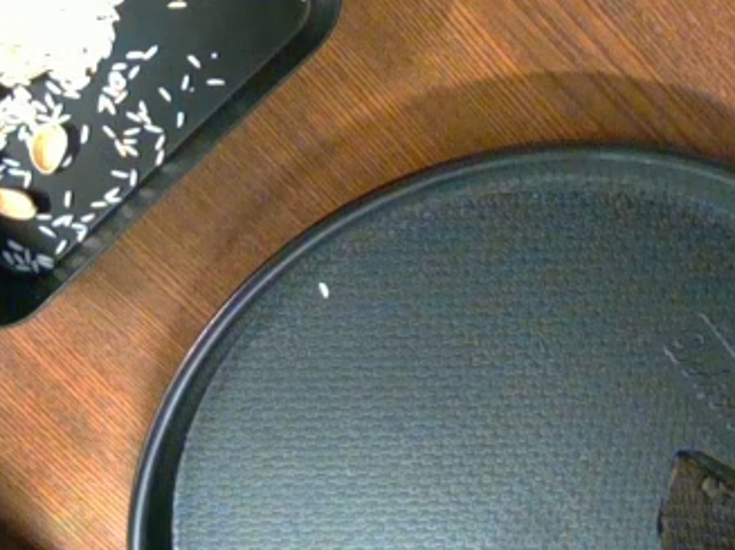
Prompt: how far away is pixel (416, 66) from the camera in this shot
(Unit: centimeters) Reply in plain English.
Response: The camera is separated from pixel (416, 66) by 29.0cm.

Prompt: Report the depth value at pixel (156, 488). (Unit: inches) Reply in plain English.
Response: From the viewpoint of this photo, pixel (156, 488) is 12.4in away.

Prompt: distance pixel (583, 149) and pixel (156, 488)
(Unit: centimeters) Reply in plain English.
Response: In the real scene, pixel (583, 149) and pixel (156, 488) are separated by 22.8cm, point to point.

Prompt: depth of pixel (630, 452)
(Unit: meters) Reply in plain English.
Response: The range from the camera to pixel (630, 452) is 0.342m.

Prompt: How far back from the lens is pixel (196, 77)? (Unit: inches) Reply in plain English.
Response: The distance between the lens and pixel (196, 77) is 11.1in.

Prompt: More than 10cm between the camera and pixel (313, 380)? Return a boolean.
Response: true

